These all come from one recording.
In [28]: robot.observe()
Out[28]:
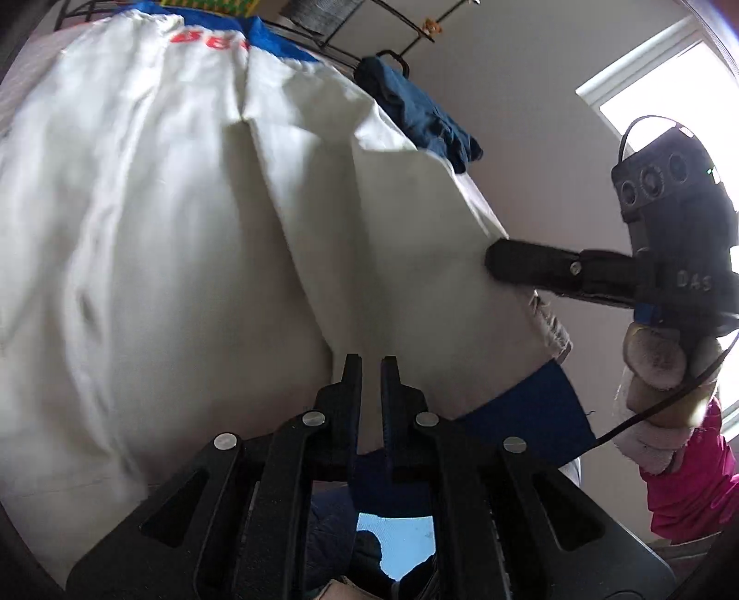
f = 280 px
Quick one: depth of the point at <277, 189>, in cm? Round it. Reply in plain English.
The depth is 18 cm.
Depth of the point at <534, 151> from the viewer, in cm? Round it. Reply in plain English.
I'd estimate 99 cm.
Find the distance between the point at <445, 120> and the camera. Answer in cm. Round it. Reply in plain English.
About 55 cm from the camera.
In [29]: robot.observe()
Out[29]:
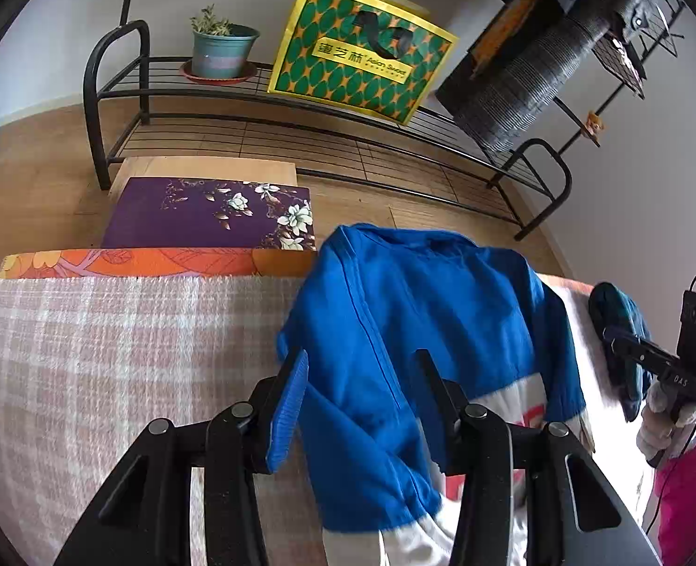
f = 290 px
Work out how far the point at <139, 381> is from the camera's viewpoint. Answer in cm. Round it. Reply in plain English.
16 cm, roughly.
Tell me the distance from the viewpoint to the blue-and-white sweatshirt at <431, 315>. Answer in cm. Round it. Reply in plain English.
Depth: 25 cm.
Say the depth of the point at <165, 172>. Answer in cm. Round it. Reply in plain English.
Depth: 49 cm.
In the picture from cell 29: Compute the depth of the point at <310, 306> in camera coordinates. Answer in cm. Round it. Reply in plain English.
Maybe 21 cm.
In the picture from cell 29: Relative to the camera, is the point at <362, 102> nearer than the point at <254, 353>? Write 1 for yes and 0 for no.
0
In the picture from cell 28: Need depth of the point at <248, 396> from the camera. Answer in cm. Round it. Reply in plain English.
That's 13 cm.
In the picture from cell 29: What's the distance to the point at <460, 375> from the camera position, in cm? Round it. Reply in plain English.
24 cm.
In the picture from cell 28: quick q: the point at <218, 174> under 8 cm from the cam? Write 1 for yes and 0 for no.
0
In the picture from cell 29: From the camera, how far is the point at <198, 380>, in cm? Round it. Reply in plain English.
Approximately 18 cm.
